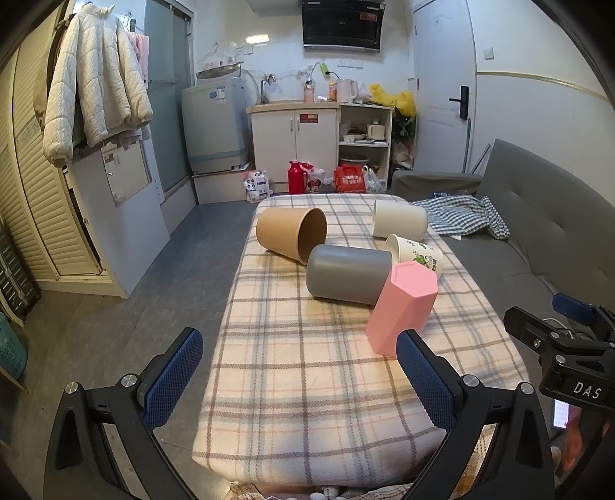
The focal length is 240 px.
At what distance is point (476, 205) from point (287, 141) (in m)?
1.494

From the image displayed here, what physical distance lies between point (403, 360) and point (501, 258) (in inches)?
37.79

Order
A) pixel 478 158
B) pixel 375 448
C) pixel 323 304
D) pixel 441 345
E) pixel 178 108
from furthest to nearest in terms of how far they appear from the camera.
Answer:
pixel 178 108 → pixel 478 158 → pixel 323 304 → pixel 441 345 → pixel 375 448

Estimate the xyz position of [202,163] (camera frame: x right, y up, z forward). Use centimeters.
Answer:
(-82.5, 85.4, 177.0)

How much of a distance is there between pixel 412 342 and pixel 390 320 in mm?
131

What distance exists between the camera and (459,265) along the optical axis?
357mm

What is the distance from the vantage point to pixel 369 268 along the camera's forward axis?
0.859 feet

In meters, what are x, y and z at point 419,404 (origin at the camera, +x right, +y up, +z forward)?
(0.123, -0.143, 0.187)

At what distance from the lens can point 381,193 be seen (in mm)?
1837

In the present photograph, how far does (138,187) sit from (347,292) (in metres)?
1.390

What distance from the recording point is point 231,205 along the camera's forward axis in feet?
6.257

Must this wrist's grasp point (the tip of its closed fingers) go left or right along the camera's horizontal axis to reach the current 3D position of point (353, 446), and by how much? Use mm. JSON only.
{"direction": "right", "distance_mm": 48}

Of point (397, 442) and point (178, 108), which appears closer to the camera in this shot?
point (397, 442)

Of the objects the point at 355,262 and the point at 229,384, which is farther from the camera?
the point at 355,262

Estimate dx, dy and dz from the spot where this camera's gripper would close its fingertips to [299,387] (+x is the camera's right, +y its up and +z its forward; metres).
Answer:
(0.000, -0.091, 0.087)

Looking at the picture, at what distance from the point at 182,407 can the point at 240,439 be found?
2.150 ft

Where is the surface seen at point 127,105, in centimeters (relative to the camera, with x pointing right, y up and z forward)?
(-72.6, 66.9, 62.9)

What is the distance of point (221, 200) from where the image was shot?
6.483 ft

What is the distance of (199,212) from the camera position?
1.837 m

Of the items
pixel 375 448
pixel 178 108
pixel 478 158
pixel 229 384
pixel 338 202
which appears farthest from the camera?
pixel 178 108

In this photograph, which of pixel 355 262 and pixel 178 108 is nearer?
pixel 355 262

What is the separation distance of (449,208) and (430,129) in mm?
1194

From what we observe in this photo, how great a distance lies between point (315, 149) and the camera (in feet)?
5.941

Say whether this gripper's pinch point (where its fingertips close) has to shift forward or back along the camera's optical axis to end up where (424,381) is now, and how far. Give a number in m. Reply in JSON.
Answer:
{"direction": "back", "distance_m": 0.055}

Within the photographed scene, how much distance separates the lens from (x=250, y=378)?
0.226 m

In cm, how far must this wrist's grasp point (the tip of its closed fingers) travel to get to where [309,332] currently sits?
15.2

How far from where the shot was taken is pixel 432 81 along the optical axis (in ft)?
4.252
